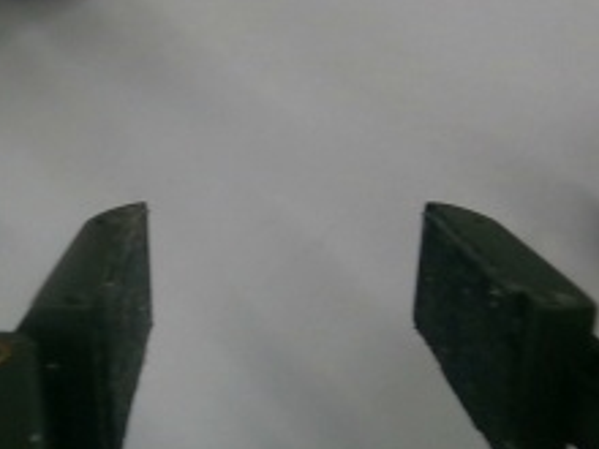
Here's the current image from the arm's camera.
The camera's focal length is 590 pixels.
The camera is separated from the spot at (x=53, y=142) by 207 millimetres.
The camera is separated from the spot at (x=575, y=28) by 225 millimetres.
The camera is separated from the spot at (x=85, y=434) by 70 millimetres.
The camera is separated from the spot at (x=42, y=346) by 67 millimetres.
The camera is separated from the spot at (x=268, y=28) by 233 millimetres.
